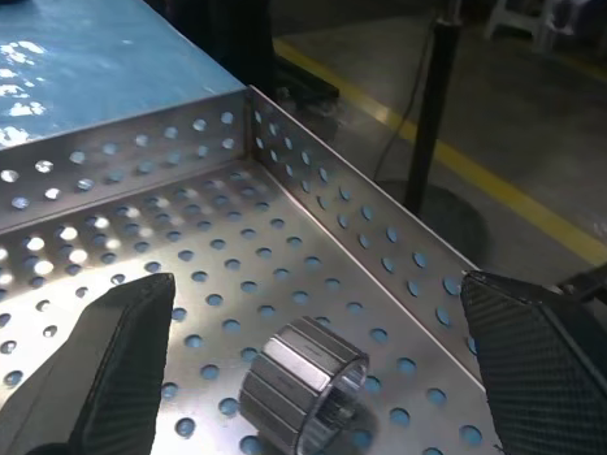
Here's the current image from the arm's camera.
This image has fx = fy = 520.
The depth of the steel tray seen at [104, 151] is 0.233 meters.
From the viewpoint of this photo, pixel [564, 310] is 0.080 meters away.
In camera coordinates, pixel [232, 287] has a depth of 0.198 meters.
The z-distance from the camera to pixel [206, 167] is 0.255 meters.
